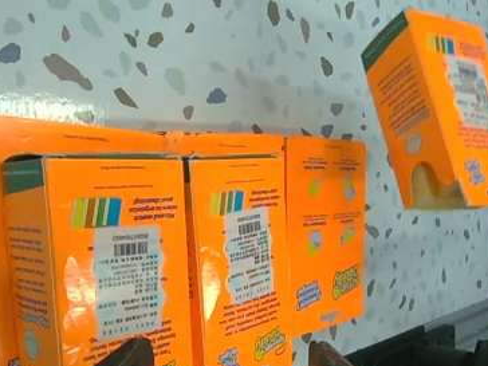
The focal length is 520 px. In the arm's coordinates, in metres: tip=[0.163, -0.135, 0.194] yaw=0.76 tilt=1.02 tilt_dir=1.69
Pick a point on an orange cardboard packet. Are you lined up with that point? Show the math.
Orange cardboard packet: pixel (453, 140)
Spot straight below the gripper: (68, 304)
Gap right in the picture ≈ 0.199 m
Gap up in the picture ≈ 0.081 m
Picture right, in the arm's axes = (cos(yaw), sin(yaw)) = (cos(0.76), sin(0.76)) = (0.725, 0.689)
Picture up, in the arm's axes = (-sin(yaw), cos(yaw)) = (-0.689, 0.725)
Move = gap right × picture right + gap up × picture up = 0.199 × (0.725, 0.689) + 0.081 × (-0.689, 0.725) = (0.088, 0.196) m
Target = tip + move = (0.163, -0.135) + (0.088, 0.196) = (0.251, 0.061) m
Length of the move = √(0.088² + 0.196²) = 0.215 m
Lined up (within 0.02 m)? 0.215 ≥ 0.02, so no
